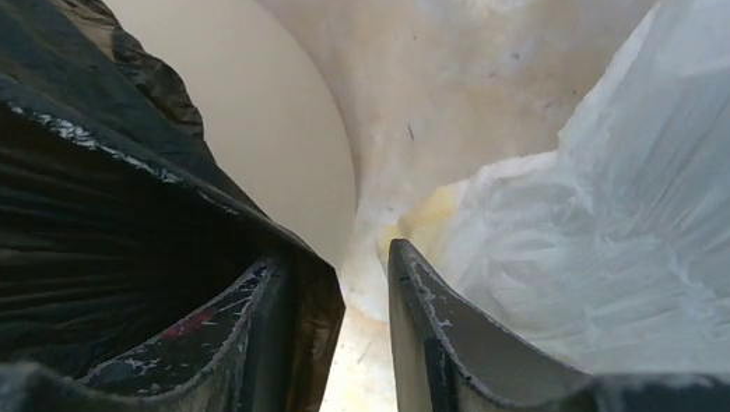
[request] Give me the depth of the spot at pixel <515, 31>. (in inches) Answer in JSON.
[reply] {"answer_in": 9.5}
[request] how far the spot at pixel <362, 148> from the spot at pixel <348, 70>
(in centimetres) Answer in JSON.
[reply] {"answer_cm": 3.7}
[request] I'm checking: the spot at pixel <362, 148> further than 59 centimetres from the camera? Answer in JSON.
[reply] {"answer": false}
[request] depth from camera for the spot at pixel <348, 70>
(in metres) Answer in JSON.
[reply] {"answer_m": 0.269}
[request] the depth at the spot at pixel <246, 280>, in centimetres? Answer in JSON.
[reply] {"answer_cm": 11.4}
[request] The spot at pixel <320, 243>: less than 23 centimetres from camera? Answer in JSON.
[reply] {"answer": false}
